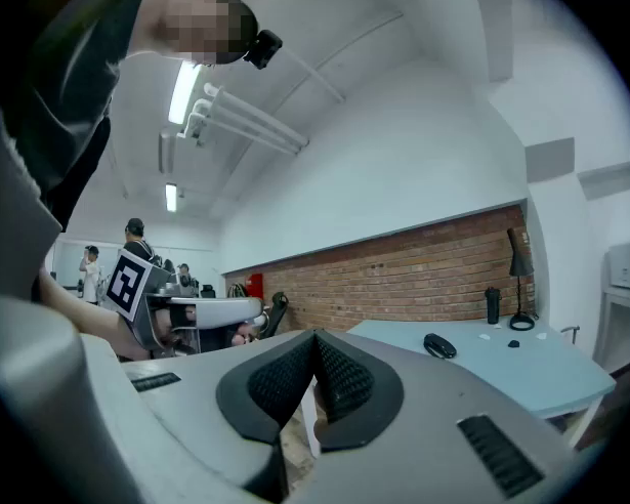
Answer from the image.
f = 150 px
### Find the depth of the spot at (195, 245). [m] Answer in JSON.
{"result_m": 3.1}

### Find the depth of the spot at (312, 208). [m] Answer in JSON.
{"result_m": 1.5}

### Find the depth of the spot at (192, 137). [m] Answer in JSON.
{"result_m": 1.3}

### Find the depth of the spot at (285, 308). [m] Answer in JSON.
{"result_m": 1.7}

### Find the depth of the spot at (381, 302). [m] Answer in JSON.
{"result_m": 1.1}

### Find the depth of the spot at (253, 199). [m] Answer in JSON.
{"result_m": 2.3}

